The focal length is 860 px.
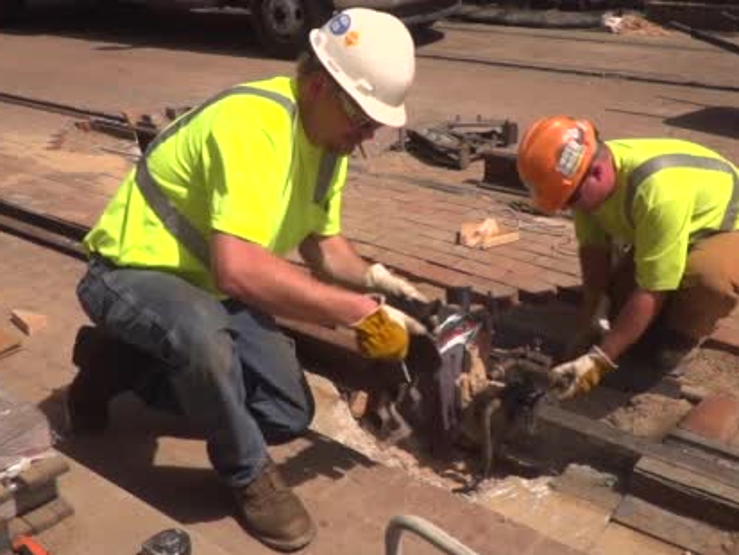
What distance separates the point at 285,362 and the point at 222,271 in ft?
1.87

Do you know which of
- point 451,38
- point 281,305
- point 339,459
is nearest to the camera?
point 281,305

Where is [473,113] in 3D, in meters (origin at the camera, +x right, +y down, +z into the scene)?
(0.99, -1.57, 8.19)

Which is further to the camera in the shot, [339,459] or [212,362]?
[339,459]

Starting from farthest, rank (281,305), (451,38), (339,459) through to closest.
(451,38), (339,459), (281,305)

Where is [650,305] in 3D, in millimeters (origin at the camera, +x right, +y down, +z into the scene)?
(1102, 109, 3329)

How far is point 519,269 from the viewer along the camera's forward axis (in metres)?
4.67

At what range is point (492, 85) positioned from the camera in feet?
30.5

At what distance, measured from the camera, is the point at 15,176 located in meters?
6.42

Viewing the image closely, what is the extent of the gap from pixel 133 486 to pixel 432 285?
1925 millimetres

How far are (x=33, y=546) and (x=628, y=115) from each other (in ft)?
22.8

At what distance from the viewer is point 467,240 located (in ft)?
16.4

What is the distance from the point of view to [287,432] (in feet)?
10.1

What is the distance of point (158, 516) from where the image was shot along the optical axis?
2636mm

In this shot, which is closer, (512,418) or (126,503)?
(126,503)

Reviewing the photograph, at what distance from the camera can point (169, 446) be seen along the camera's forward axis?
10.9 feet

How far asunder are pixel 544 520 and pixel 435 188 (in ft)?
10.8

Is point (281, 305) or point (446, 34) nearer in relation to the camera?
point (281, 305)

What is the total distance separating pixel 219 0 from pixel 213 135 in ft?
30.3

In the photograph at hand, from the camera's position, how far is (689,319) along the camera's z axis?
3634 millimetres

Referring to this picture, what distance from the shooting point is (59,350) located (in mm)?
4078

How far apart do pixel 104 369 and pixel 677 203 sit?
2.23 m

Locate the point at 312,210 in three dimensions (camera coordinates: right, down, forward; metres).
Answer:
(-0.20, -0.24, 3.06)
